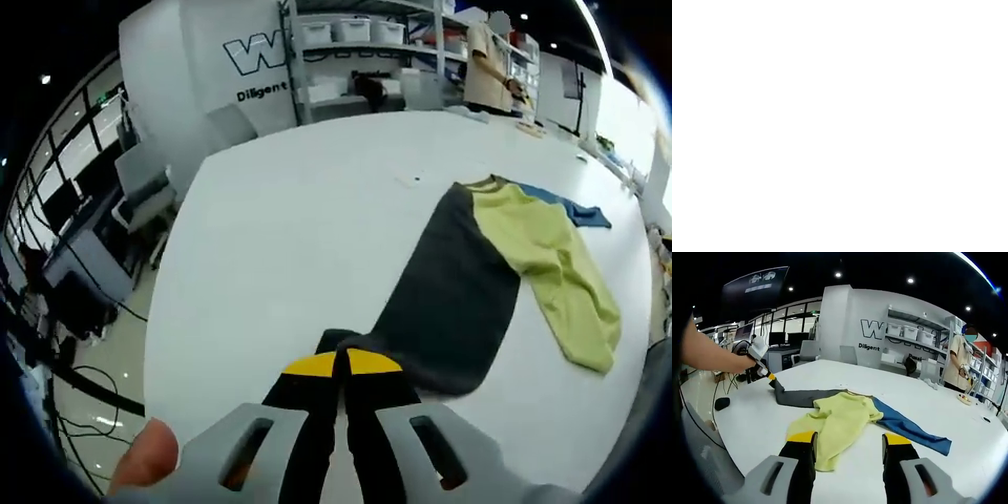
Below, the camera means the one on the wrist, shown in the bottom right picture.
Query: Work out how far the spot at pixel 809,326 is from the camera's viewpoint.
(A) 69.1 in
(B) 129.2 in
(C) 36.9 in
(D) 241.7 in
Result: B
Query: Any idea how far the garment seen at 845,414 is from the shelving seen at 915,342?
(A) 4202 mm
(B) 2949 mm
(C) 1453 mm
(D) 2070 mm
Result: D
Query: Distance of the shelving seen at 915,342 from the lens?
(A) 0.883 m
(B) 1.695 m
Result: B
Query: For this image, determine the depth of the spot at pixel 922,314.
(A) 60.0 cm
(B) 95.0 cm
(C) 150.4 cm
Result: C
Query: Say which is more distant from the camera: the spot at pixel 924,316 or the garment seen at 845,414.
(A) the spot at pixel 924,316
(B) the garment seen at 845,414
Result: A
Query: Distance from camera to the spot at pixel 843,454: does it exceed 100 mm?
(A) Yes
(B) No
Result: A
